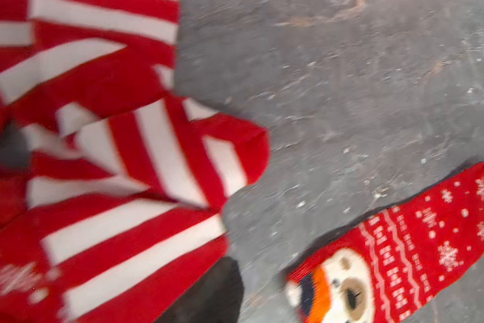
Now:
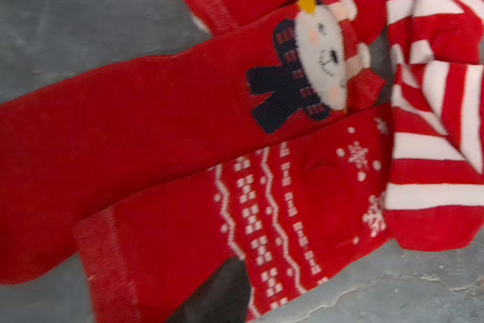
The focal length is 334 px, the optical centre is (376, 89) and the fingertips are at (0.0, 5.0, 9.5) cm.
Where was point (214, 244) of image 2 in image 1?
out of view
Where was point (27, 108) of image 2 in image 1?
out of view
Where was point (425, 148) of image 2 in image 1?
[107, 226]
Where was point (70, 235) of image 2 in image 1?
out of view
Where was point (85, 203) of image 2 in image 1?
out of view
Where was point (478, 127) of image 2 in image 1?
[184, 163]
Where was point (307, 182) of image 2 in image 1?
out of view
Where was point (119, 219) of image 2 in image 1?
out of view
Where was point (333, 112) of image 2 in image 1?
out of view
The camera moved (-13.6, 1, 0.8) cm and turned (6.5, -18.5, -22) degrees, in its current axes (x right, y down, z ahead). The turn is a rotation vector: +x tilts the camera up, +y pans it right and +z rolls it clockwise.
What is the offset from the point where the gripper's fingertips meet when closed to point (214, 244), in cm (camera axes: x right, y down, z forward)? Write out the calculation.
In image 1: out of view, so can't triangulate
Estimated depth ≈ 17.5 cm
Right of the camera ≈ -8.5 cm
Down from the camera ≈ 7.6 cm
Offset = (right, down, depth) - fingertips = (-8.5, 7.6, 17.5) - (0.0, 5.0, 9.5) = (-8.5, 2.6, 8.0) cm
Between the fingers? no
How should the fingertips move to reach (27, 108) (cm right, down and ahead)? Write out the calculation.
In image 1: out of view, so can't triangulate
Estimated depth ≈ 16.4 cm
Right of the camera = (x - centre x) · depth / focal length = (27 - 376) · 16.4 / 334 = -17.1 cm
Down from the camera = (y - centre y) · depth / focal length = (108 - 89) · 16.4 / 334 = 0.9 cm
Offset = (right, down, depth) - fingertips = (-17.1, 0.9, 16.4) - (0.0, 5.0, 9.5) = (-17.1, -4.1, 6.9) cm
Between the fingers? no
